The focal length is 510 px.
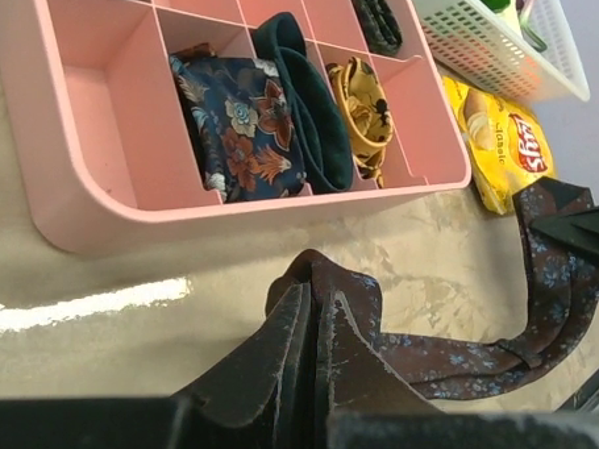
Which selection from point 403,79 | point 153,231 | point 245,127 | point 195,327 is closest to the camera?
point 153,231

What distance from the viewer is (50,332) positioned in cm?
25.0

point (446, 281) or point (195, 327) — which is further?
point (446, 281)

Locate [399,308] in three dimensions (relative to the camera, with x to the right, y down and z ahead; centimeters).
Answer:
(8.3, 6.9, 41.9)

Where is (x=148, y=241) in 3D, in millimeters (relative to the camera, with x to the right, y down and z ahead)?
(-79, 9, 277)

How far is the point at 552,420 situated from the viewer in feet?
0.10

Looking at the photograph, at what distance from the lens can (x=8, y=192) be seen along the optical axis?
25.8cm

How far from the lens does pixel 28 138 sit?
0.789 feet

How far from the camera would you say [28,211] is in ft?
0.86

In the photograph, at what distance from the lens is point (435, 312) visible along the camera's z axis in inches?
17.71

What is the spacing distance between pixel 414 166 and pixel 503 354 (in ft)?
0.64

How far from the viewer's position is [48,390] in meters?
0.24

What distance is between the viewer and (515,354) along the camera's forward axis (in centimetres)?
45.8

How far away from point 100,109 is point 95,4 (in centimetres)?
6.6

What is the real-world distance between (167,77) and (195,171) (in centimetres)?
5.0

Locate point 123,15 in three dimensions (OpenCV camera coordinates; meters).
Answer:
(-0.088, -0.105, 0.261)

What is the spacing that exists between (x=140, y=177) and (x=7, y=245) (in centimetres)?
7.2

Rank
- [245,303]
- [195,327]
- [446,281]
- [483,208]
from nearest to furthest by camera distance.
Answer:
1. [195,327]
2. [245,303]
3. [446,281]
4. [483,208]

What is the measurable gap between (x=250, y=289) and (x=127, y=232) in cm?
11.9

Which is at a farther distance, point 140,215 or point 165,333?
point 165,333

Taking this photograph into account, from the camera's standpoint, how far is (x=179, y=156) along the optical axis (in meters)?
0.26

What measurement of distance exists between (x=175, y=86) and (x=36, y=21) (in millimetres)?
66
